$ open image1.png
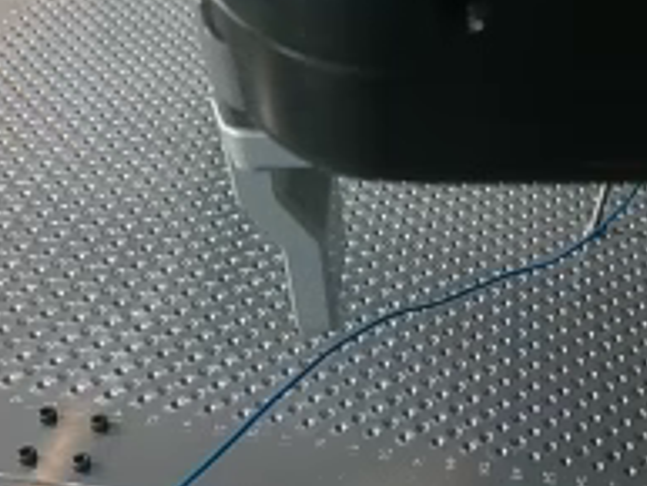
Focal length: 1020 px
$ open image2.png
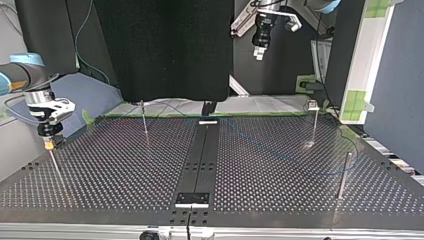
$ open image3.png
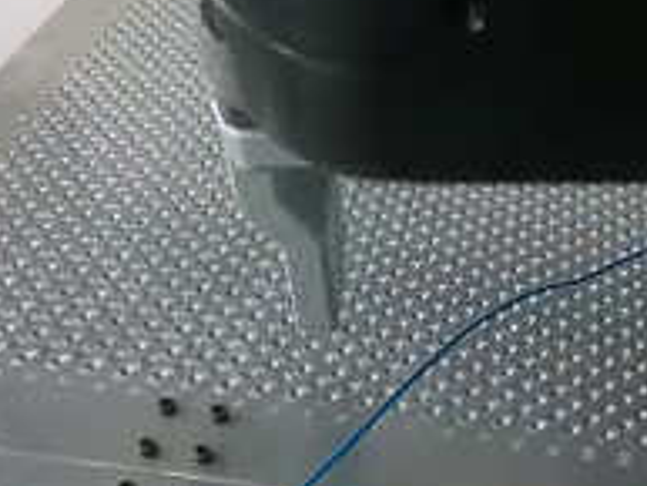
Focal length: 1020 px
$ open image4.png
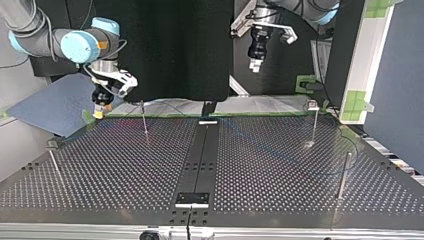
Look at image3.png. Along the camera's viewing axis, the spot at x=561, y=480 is 536 mm out.
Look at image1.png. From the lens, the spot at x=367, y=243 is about 764 mm away.
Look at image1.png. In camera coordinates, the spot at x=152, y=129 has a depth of 862 mm.
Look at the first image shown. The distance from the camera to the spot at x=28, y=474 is 579 mm.
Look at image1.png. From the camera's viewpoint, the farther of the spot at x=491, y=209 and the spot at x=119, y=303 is the spot at x=491, y=209.
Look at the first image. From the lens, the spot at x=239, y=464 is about 593 mm away.
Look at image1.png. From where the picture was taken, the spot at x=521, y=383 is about 657 mm away.
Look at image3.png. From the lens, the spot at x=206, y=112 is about 840 mm away.
